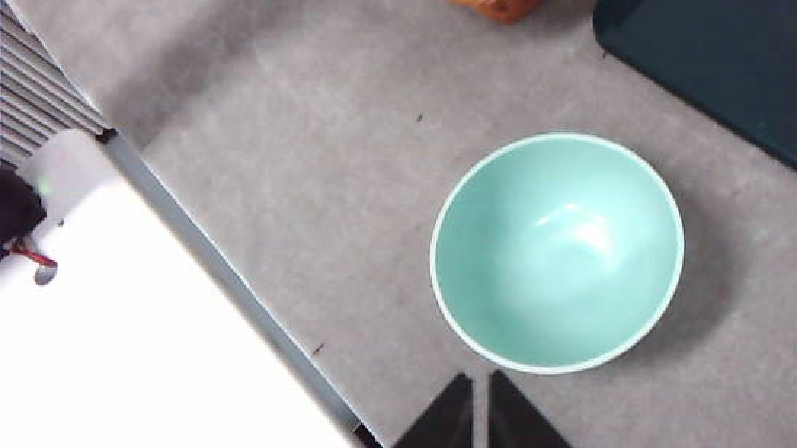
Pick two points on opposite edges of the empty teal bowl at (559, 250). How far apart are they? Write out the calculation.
Real span ≈ 11.8 cm
Edge pixels: (431, 253), (682, 253)
Apparent span = 682 - 431 = 251 px
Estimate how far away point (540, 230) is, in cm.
36.6
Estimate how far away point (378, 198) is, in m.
0.41
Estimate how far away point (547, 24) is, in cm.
42.4
